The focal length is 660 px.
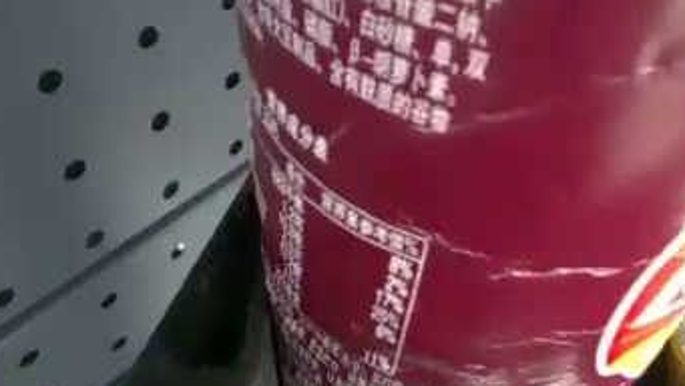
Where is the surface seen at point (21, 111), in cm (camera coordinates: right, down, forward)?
(-6.4, -1.6, 13.8)

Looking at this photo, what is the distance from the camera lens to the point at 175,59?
0.163 m

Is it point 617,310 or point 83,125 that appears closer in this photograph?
point 617,310

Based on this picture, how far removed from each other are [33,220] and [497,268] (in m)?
0.128

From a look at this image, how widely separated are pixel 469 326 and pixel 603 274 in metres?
0.014

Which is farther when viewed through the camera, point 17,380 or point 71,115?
point 17,380

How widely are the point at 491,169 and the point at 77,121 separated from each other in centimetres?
12.2

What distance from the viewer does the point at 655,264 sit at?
0.059 metres

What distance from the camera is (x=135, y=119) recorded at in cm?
16.4

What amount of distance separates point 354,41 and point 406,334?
0.033m

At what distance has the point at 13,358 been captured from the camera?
0.173m

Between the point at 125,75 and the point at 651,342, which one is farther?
the point at 125,75

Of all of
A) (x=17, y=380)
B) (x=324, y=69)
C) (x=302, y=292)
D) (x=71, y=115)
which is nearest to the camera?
(x=324, y=69)

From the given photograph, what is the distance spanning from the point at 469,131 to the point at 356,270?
0.82 inches

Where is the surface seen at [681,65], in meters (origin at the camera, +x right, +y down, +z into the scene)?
(0.023, -0.009, 0.043)

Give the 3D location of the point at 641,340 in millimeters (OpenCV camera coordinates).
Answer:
(34, 17, 72)

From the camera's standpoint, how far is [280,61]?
0.181 feet

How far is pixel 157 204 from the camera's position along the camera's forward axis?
0.188 m

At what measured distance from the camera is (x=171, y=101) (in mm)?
170

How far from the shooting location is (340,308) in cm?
7.0

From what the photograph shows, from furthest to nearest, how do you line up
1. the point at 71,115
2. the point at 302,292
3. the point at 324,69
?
the point at 71,115 → the point at 302,292 → the point at 324,69

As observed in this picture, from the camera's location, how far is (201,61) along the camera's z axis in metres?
0.171

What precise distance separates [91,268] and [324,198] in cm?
13.9
